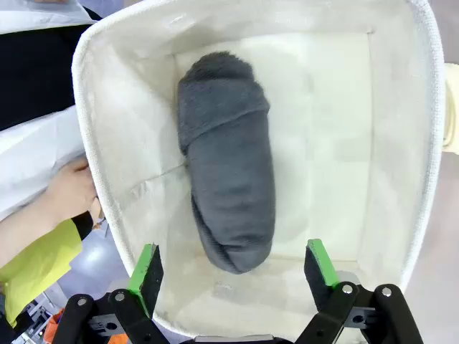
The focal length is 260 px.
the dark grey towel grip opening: 7.5 centimetres
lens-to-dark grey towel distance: 21.6 centimetres
